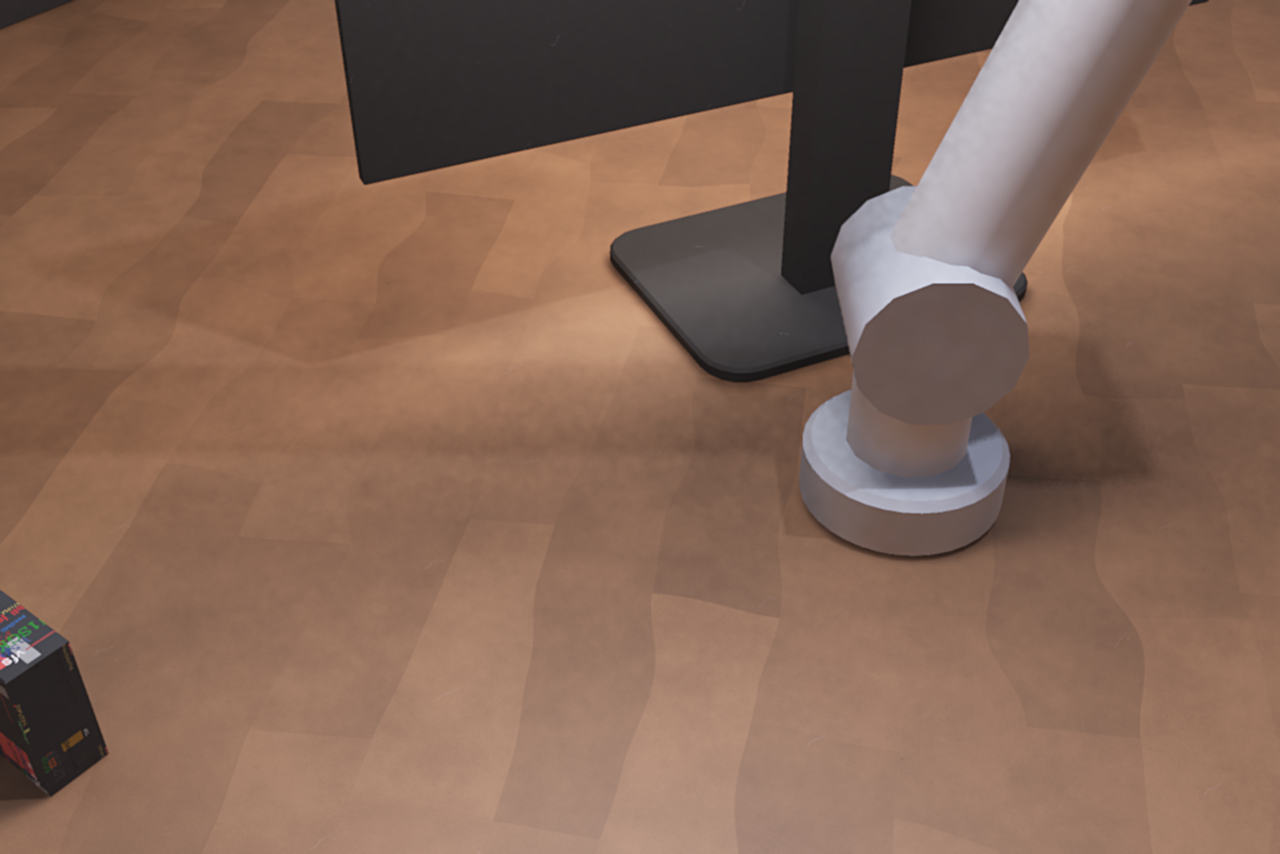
What is the depth value of the monitor at <657, 69>?
758mm.
Which lies at a shorter distance from the camera: the surface at <1204, 342> or the surface at <1264, 826>?
Closer: the surface at <1264, 826>
Estimate the distance from the camera to the surface at <767, 302>.
Roughly 852mm from the viewpoint.
Check: the surface at <781, 80> nearer than 500mm to camera?
no
Give me the range from the camera to the surface at <120, 797>.
The camera is 585mm from the surface at <120, 797>.
